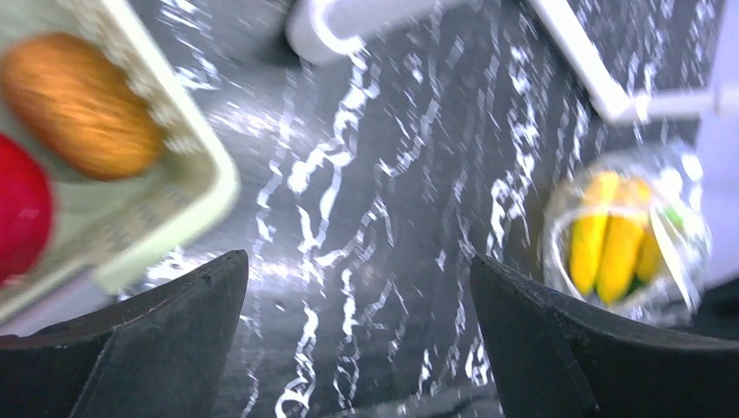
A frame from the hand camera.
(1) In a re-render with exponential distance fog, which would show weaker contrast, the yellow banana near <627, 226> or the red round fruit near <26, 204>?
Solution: the yellow banana
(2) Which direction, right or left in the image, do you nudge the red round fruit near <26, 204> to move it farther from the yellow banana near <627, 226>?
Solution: left
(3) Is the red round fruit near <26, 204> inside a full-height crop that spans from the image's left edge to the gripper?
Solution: yes
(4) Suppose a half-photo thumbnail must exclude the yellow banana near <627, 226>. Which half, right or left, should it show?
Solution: left
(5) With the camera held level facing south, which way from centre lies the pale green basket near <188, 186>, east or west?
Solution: east
